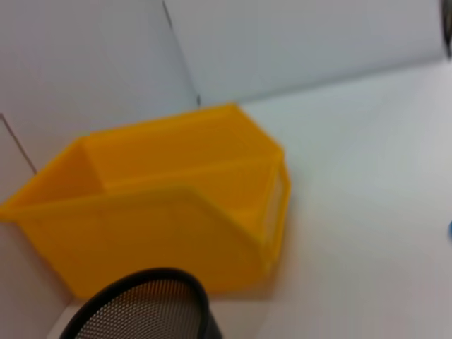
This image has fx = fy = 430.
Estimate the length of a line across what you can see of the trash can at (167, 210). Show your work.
Physical size ≈ 25.3 cm
Endpoints: (29, 240), (290, 185)
Apparent size = sqrt((290 - 29)^2 + (240 - 185)^2) = 267 px
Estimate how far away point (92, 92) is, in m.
0.517
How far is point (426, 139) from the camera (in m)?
0.505
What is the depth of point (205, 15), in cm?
69.7
